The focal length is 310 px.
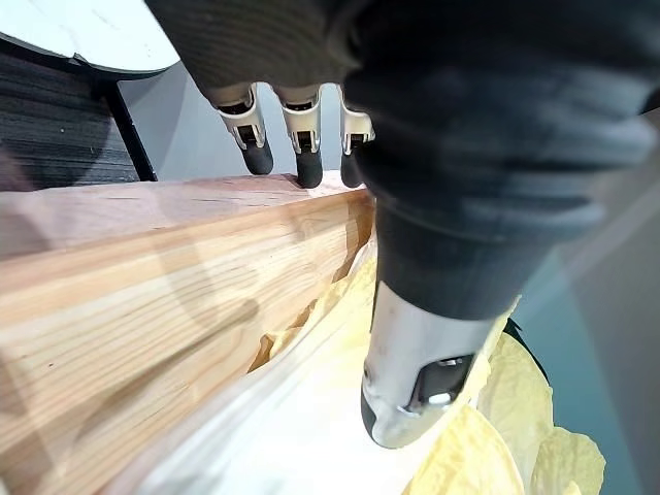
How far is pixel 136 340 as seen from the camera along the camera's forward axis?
117 millimetres

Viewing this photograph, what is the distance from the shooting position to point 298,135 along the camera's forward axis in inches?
6.66

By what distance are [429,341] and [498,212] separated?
35 millimetres

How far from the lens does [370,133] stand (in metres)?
0.15

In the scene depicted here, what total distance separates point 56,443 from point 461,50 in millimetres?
154

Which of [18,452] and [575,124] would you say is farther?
[18,452]

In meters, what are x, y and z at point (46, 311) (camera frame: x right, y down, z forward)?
(-0.085, 0.016, 0.091)

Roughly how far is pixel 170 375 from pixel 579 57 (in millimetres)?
159

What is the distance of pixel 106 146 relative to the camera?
2.629 ft

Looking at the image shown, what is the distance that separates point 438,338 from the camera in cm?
7.3

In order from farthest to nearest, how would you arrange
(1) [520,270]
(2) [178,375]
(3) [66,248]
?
1. (2) [178,375]
2. (3) [66,248]
3. (1) [520,270]

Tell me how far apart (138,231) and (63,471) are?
0.09 m

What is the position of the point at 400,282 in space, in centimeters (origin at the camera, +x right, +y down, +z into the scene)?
(1.4, 0.6, 7.0)

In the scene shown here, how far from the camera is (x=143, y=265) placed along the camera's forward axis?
0.11 metres

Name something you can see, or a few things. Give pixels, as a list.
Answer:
- cabbage leaf (526, 424)

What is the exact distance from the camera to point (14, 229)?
79mm

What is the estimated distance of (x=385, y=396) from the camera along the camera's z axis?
3.54 inches

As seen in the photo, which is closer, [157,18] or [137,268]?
[157,18]
